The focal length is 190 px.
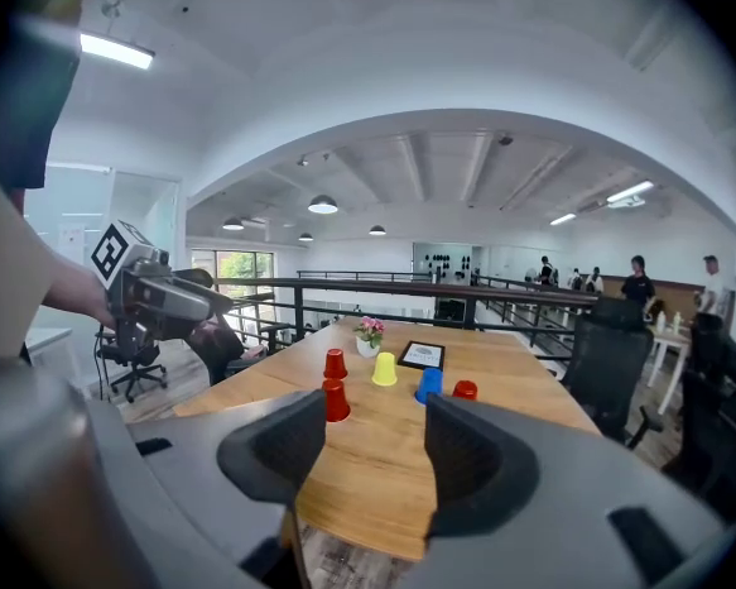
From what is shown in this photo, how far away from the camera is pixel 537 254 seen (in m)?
4.605

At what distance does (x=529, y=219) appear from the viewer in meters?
4.543

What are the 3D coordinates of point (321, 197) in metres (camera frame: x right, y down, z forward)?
(-0.806, -1.655, 3.056)

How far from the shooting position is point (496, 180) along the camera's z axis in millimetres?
3624

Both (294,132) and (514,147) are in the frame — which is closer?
(294,132)

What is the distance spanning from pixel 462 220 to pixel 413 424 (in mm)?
6268

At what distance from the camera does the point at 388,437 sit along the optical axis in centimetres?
31.8

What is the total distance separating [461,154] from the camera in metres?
3.196

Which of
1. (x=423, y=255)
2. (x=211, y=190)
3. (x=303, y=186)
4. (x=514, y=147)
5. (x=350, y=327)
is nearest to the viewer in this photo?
(x=350, y=327)

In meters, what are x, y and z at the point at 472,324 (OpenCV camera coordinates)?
(0.634, 0.177, 1.054)

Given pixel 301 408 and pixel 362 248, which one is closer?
pixel 301 408

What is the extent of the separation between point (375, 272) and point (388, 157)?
139.67 inches

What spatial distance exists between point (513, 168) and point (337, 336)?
480.4 centimetres

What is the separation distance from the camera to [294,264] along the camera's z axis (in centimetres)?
732.6

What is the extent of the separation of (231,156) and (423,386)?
2.691m

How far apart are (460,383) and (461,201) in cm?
640.0

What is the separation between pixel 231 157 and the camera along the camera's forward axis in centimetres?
161.2

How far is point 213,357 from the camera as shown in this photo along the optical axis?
2.986ft

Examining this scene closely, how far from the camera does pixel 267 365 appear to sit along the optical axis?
569 mm

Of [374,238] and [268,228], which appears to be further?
[374,238]

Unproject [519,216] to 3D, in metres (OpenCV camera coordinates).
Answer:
(4.586, -2.427, 4.659)

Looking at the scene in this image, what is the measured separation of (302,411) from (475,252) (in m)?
6.905

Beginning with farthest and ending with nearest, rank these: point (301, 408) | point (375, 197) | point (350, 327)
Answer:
point (375, 197)
point (350, 327)
point (301, 408)
